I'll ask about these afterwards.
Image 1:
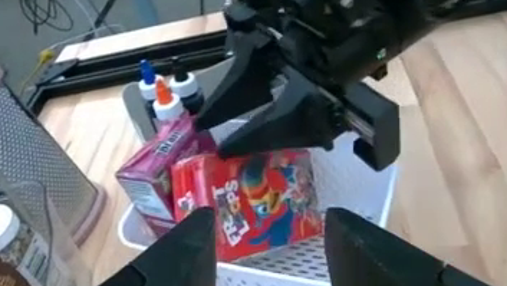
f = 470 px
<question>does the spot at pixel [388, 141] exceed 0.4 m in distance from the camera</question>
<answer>no</answer>
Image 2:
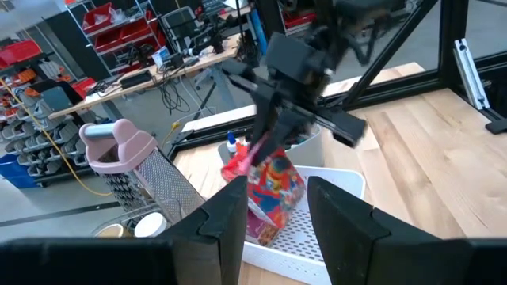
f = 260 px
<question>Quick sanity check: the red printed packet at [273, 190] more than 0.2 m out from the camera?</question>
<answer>yes</answer>
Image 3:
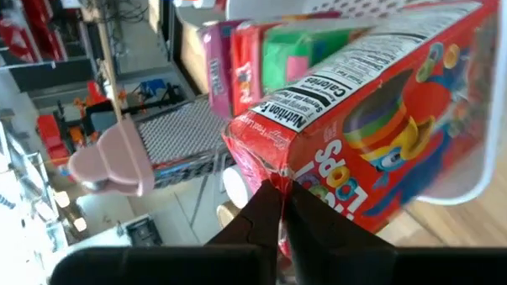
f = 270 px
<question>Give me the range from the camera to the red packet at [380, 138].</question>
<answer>~0.122 m</answer>
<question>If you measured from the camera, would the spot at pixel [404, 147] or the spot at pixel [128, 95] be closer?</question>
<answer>the spot at pixel [404, 147]</answer>
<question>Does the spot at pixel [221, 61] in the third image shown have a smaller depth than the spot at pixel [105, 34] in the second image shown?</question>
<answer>yes</answer>
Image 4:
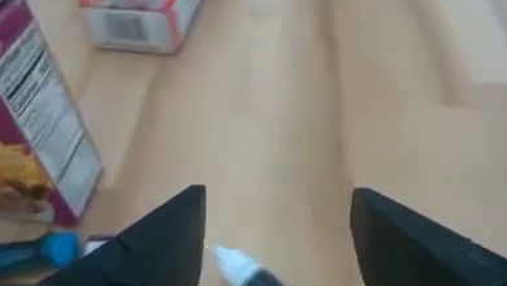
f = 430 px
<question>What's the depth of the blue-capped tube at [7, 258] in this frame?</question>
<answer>~0.210 m</answer>
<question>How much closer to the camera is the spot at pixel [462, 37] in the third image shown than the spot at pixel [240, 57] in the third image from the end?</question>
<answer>1.944 m</answer>
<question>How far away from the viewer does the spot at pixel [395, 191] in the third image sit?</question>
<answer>~0.137 m</answer>
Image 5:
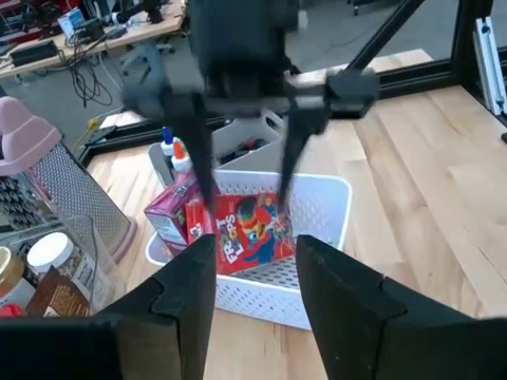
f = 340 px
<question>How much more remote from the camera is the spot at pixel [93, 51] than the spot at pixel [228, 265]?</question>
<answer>~1.485 m</answer>
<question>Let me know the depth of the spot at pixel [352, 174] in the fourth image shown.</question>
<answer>~0.255 m</answer>
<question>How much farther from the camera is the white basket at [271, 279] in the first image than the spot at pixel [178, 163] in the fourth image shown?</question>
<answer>0.042 m</answer>
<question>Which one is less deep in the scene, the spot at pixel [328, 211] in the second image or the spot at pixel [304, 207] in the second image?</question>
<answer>the spot at pixel [328, 211] in the second image</answer>
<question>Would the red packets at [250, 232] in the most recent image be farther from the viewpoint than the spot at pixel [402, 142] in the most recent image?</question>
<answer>no</answer>
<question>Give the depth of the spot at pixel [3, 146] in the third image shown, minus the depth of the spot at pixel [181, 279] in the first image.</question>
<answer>4.032 m</answer>
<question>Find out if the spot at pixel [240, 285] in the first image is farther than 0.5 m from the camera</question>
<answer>no</answer>
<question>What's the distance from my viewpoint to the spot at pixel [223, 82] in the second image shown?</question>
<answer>~2.451 m</answer>
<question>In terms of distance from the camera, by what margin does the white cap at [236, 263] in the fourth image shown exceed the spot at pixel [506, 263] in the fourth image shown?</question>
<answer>~0.141 m</answer>
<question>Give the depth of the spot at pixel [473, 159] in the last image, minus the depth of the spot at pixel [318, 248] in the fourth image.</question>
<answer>0.255 m</answer>
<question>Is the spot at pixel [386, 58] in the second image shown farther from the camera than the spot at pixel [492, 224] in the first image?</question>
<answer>yes</answer>
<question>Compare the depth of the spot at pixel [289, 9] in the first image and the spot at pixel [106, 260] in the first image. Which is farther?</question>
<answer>the spot at pixel [106, 260] in the first image</answer>
